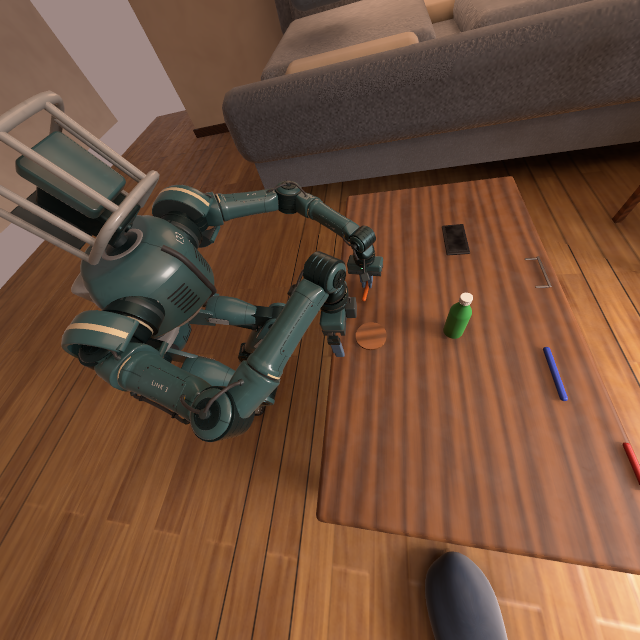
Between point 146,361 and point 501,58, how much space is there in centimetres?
181.8

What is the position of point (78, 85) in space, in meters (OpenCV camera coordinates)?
(-3.520, -3.418, 3.927)

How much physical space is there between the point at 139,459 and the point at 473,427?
1497 mm

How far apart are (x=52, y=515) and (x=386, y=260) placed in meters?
1.930

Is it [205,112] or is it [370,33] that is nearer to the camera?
[370,33]

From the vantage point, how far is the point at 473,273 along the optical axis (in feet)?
3.066

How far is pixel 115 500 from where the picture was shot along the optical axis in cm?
125.3

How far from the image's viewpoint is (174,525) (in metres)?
1.147

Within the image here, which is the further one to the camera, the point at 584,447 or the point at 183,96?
the point at 183,96

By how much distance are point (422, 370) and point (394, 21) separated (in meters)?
1.968

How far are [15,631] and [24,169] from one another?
1.770 metres

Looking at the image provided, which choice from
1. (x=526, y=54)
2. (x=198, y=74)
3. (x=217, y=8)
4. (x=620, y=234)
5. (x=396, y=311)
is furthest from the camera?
(x=198, y=74)

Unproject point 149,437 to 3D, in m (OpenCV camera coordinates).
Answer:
(-0.876, 0.604, 1.384)

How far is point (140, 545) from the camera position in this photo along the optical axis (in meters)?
1.134

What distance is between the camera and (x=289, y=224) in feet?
6.801

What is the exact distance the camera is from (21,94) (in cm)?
330.4

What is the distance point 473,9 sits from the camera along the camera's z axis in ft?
4.580

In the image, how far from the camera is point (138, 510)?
47.60 inches

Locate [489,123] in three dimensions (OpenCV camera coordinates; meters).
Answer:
(0.902, -1.046, 1.434)

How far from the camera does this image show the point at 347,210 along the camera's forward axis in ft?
4.134

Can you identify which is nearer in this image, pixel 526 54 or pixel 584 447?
pixel 584 447

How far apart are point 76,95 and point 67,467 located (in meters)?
5.226

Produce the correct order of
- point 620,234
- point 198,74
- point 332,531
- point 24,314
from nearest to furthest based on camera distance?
point 332,531 → point 620,234 → point 24,314 → point 198,74
